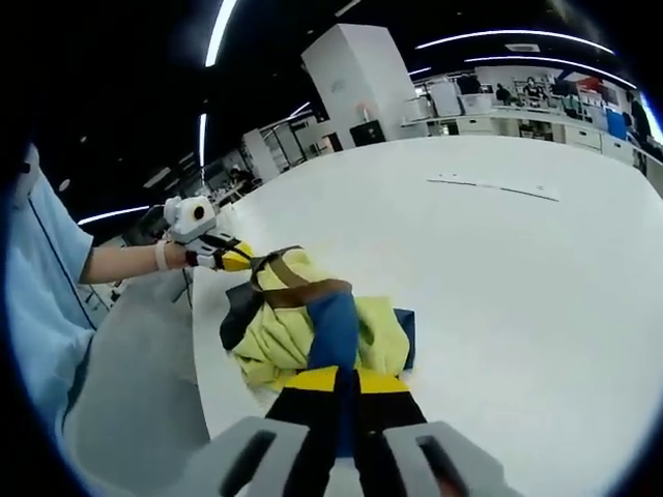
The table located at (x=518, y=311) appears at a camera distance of 146 mm.
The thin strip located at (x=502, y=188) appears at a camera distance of 309 mm.
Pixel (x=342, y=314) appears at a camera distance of 141 mm.
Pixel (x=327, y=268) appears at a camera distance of 309 mm.
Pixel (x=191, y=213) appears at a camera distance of 287 mm.
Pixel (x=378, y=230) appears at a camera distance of 343 mm.
